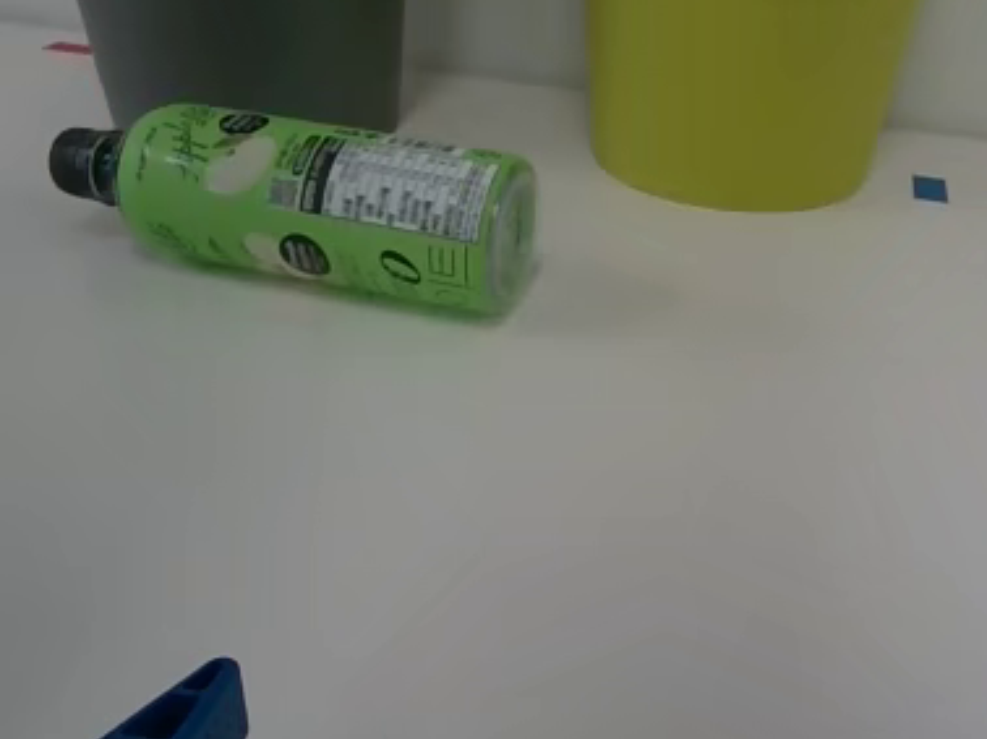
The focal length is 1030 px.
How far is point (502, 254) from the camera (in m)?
0.395
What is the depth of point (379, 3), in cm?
53.7
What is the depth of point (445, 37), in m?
0.690
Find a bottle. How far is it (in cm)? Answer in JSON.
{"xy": [372, 212], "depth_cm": 38.3}
